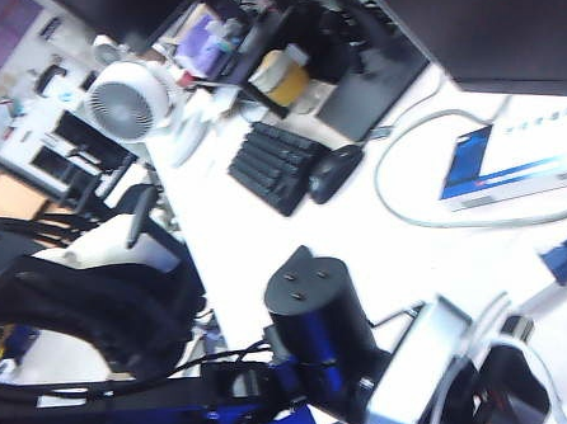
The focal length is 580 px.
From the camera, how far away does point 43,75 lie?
3696 millimetres

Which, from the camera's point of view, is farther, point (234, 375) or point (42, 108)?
point (42, 108)

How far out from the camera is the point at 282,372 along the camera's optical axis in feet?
1.288

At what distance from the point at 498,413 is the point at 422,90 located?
0.561 metres

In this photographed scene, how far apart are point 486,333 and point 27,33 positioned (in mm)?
6252

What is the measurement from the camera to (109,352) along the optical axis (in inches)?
78.03

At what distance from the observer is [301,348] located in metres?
0.373

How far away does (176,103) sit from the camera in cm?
166.5

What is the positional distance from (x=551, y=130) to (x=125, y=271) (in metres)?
1.594

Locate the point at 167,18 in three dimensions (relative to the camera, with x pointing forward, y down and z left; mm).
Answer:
(1427, -466, 278)

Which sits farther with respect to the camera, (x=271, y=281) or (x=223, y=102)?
(x=223, y=102)

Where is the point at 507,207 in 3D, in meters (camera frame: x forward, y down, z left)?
(0.581, -0.005, -0.230)

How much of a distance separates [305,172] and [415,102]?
0.210 meters

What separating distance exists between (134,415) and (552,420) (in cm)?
25.2

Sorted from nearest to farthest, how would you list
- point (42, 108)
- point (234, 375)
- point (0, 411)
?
point (0, 411) → point (234, 375) → point (42, 108)

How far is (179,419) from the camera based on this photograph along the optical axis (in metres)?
0.383

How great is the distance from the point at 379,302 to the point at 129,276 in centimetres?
142.1

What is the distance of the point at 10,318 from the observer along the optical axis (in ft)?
5.920

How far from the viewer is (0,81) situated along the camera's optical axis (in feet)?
19.199

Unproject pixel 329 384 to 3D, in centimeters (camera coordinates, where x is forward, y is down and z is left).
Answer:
(38.3, 11.5, -3.1)

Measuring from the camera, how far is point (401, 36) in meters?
0.960

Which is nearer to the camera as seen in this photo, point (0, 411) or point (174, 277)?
point (0, 411)

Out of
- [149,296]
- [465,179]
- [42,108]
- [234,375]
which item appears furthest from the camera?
[42,108]
